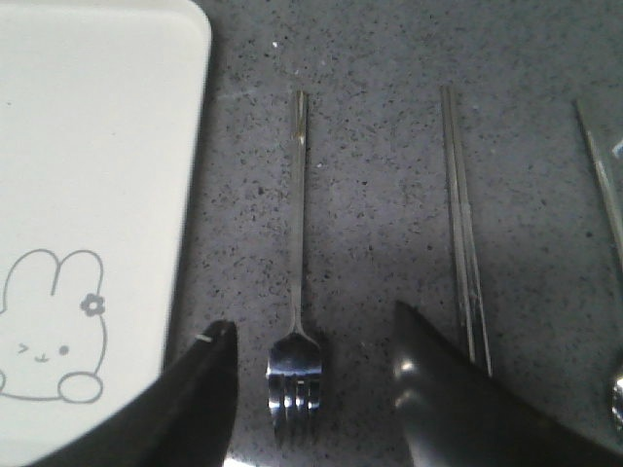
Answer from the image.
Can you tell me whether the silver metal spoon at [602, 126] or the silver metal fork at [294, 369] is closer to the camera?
the silver metal fork

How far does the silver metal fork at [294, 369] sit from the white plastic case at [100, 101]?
approx. 7 inches

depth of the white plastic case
approx. 11 inches

